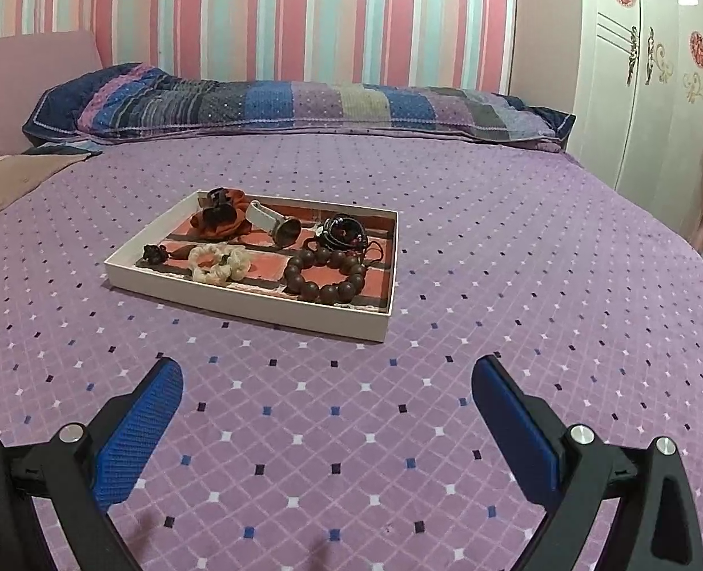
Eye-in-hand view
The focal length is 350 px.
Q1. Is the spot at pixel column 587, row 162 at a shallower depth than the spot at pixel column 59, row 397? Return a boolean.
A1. false

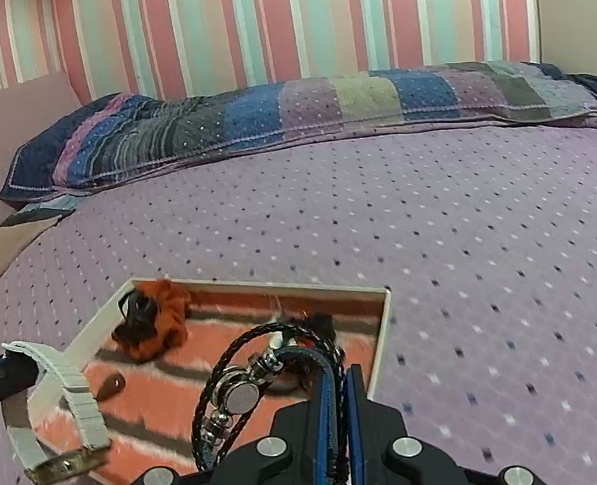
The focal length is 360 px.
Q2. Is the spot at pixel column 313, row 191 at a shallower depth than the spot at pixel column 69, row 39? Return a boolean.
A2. true

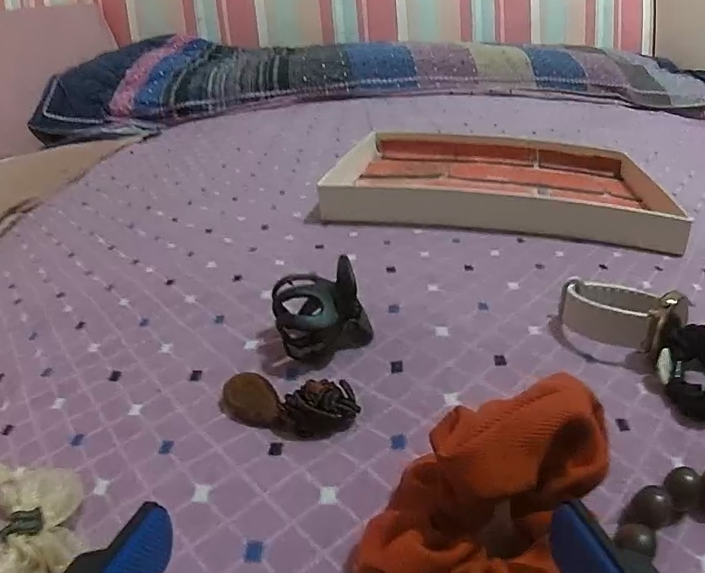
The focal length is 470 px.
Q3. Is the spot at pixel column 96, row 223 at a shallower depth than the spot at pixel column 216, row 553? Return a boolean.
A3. false

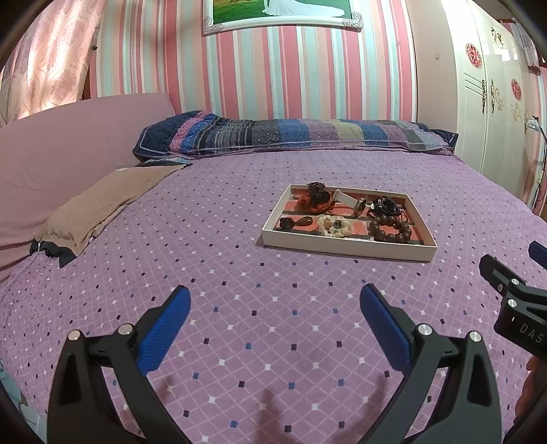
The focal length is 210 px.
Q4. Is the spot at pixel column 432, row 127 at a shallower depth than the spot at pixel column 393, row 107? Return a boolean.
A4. true

